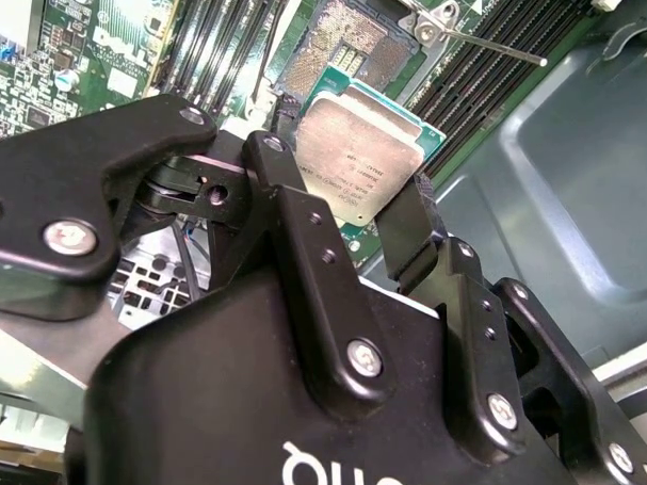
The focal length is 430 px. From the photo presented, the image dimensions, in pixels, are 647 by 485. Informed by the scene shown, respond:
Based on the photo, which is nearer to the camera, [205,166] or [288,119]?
[205,166]

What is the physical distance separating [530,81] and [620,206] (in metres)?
0.09

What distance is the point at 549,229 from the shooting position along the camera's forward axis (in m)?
0.18

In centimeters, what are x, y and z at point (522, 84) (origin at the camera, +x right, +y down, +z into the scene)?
(10.3, -8.1, 21.7)

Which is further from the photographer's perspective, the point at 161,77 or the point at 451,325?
the point at 161,77

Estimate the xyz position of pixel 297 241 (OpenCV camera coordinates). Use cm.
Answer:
(-0.5, 0.0, 8.2)

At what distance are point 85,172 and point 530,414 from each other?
115 mm

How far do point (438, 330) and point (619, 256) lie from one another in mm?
98

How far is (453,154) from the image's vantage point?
24.3cm

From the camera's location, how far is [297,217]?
0.09 m

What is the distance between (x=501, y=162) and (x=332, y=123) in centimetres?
12.6

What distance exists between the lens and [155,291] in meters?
0.31

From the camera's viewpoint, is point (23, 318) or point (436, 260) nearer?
point (23, 318)

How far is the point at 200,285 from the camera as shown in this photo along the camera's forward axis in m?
0.33

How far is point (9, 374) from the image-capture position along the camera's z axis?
6.1cm

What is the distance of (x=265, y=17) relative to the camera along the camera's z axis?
7.75 inches

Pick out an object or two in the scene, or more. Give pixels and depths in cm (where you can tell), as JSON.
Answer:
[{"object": "bare socket", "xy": [344, 42], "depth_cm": 20.0}, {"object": "cpu", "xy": [365, 154], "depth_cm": 14.3}, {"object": "lever", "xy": [492, 44]}]

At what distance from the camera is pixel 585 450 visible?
0.286 feet
